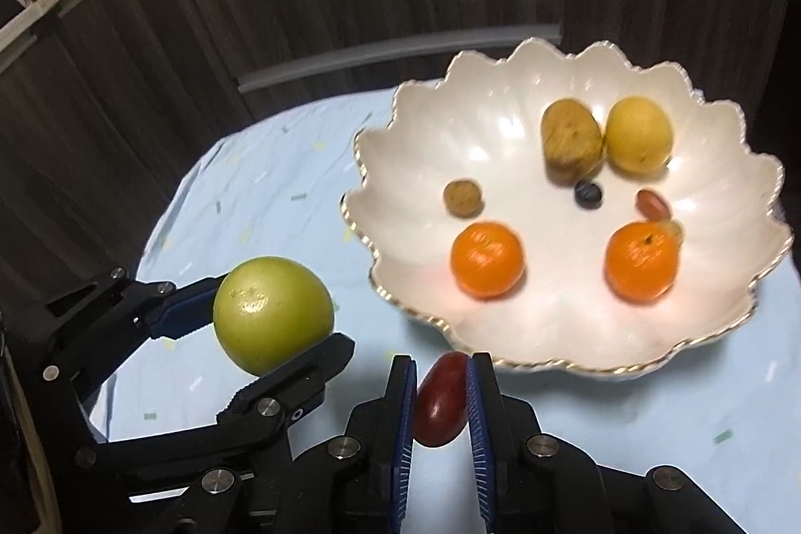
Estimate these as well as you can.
Edge to edge, how wide is the tangerine at (487,251), in metres? No need to be exact.

0.04 meters

How distant is the bowl at (465,126) from the green fruit at (273,309), in metres? No need to be exact.

0.24 meters

Compute the depth of the green fruit at (273,309) in camera coordinates. Use metres. No need to be exact.

0.13 meters

